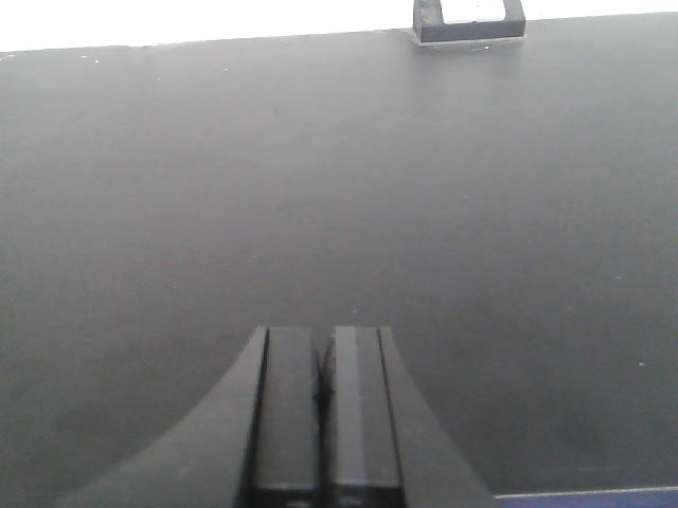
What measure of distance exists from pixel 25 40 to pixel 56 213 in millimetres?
595

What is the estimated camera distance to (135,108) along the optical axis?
64.1 cm

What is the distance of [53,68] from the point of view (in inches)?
31.56

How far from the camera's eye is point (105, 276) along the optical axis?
0.365 meters

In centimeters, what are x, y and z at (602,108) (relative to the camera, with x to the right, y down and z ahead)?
(28.3, -12.6, 54.2)

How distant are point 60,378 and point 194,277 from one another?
0.328 ft

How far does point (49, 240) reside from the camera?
0.418m

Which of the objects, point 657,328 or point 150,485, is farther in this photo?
point 657,328

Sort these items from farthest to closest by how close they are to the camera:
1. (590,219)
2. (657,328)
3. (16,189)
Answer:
(16,189) > (590,219) > (657,328)

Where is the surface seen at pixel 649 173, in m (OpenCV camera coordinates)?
(0.268, -0.048, 0.437)

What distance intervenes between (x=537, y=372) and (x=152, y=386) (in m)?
0.208

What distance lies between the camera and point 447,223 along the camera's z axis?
0.382m

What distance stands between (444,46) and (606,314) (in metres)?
0.553

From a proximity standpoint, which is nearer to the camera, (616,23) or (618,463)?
(618,463)

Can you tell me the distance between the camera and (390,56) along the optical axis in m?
0.730

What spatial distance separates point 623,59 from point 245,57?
1.687 feet

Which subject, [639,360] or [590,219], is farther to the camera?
[590,219]

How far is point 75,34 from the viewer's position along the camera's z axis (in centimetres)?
88.9

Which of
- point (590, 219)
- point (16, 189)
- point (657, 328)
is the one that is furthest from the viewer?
point (16, 189)

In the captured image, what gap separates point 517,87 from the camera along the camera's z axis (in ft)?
1.982

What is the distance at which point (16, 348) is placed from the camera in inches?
12.73

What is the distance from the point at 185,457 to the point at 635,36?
86.9 cm

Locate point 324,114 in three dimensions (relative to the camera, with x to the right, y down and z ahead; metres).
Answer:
(-0.003, -0.129, 0.580)
